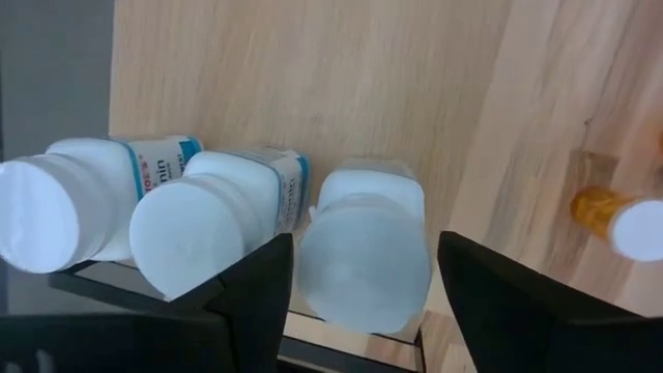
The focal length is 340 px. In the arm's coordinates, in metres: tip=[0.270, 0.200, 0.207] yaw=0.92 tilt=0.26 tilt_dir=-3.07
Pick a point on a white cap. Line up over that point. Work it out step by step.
White cap: at (636, 224)
Where the gripper would land: (386, 176)
Error right in the picture ≈ 0.174 m
Error up in the picture ≈ -0.024 m
Picture right, in the arm's axes = (cos(yaw), sin(yaw)) = (cos(0.92), sin(0.92)) = (0.606, 0.796)
Picture up, in the arm's axes = (-sin(yaw), cos(yaw)) = (-0.796, 0.606)
Move = error right × picture right + error up × picture up = 0.174 × (0.606, 0.796) + (-0.024) × (-0.796, 0.606) = (0.125, 0.124) m
Target = tip + move = (0.270, 0.200) + (0.125, 0.124) = (0.395, 0.324) m
Length of the move = √(0.125² + 0.124²) = 0.176 m
Lined up before moving (within 0.02 m)? 0.176 ≥ 0.02, so no
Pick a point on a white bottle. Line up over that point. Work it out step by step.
White bottle: at (73, 188)
Where the gripper would land: (386, 176)
Error right in the picture ≈ -0.095 m
Error up in the picture ≈ 0.019 m, ignoring height (the point only appears below the landing spot because of the viewpoint)
Picture right, in the arm's axes = (cos(yaw), sin(yaw)) = (cos(0.92), sin(0.92)) = (0.606, 0.796)
Picture up, in the arm's axes = (-sin(yaw), cos(yaw)) = (-0.796, 0.606)
Move = error right × picture right + error up × picture up = -0.095 × (0.606, 0.796) + 0.019 × (-0.796, 0.606) = (-0.073, -0.064) m
Target = tip + move = (0.270, 0.200) + (-0.073, -0.064) = (0.197, 0.136) m
Length of the move = √((-0.073)² + (-0.064)²) = 0.097 m
Lined up before moving (within 0.02 m)? 0.097 ≥ 0.02, so no
